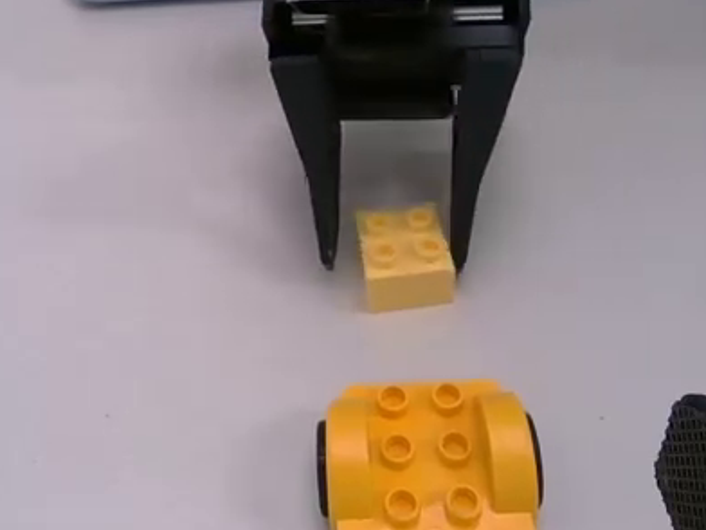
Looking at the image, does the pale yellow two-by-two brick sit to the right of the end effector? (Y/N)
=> Y
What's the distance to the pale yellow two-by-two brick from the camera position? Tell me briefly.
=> The z-distance from the camera to the pale yellow two-by-two brick is 25.5 cm.
